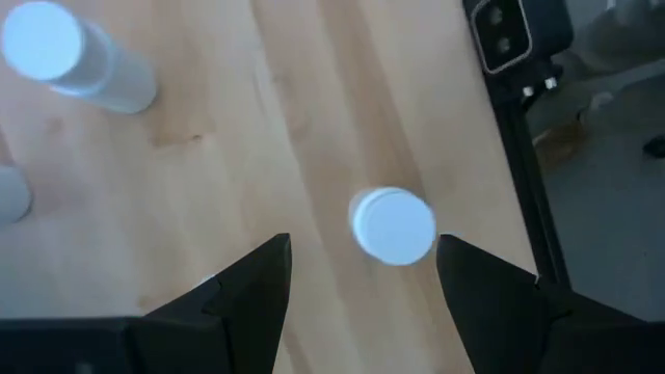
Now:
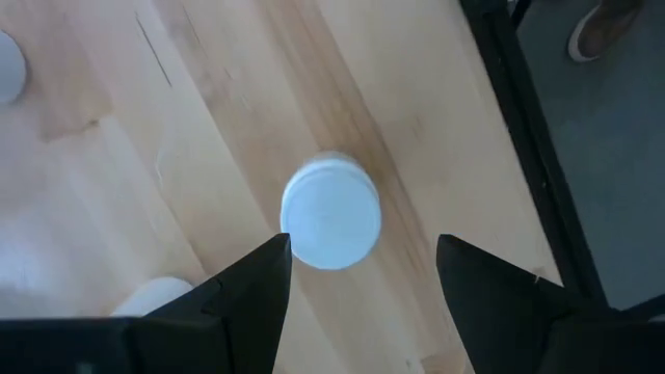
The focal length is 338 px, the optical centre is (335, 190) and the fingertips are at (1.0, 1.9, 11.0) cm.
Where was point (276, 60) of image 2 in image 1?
[348, 112]
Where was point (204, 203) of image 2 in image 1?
[271, 211]
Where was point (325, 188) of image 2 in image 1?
[394, 207]
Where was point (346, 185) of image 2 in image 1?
[410, 205]
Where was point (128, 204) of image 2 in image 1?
[209, 206]
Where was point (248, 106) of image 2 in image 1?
[322, 142]
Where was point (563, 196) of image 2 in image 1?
[548, 226]
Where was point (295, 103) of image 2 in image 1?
[357, 144]
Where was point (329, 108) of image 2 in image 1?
[382, 152]
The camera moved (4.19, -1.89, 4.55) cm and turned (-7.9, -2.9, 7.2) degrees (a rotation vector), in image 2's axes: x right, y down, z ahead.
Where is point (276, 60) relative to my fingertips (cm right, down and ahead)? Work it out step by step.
Same point in image 1: (348, 112)
Lens distortion: small
Without the rotation = (348, 112) rotated by (7.9, 2.9, -7.2) degrees = (353, 59)
Shift in x = 353 − 276 = 77 px
Pixels from centre = 353 − 335 = 18 px
Depth = (focal length × move right − pixels from centre × move ahead) / shift = (338 × 4.19 − 18 × 4.55) / 77 = (1416.22 − 81.9) / 77 = 1334.32 / 77 = 17.3 cm
Right of the camera = (x − centre x) × depth / focal length = (276 − 335) × 17.3 / 338 = -3.0 cm
Down from the camera = (y − centre y) × depth / focal length = (60 − 190) × 17.3 / 338 = -6.7 cm
Offset = (right, down, depth) − fingertips = (-3.0, -6.7, 17.3) − (1.0, 1.9, 11.0) = (-4.0, -8.6, 6.3) cm
Between the fingers? no
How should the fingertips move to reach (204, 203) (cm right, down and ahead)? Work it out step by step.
Same point in image 1: (271, 211)
Lens distortion: small
Without the rotation = (271, 211) rotated by (7.9, 2.9, -7.2) degrees = (289, 171)
Shift in x = 289 − 204 = 85 px
Pixels from centre = 289 − 335 = -46 px
Depth = (focal length × move right − pixels from centre × move ahead) / shift = (338 × 4.19 − (-46) × 4.55) / 85 = (1416.22 − (-209.3)) / 85 = 1625.52 / 85 = 19.1 cm
Right of the camera = (x − centre x) × depth / focal length = (204 − 335) × 19.1 / 338 = -7.4 cm
Down from the camera = (y − centre y) × depth / focal length = (203 − 190) × 19.1 / 338 = 0.7 cm
Offset = (right, down, depth) − fingertips = (-7.4, 0.7, 19.1) − (1.0, 1.9, 11.0) = (-8.4, -1.2, 8.1) cm
Between the fingers? no
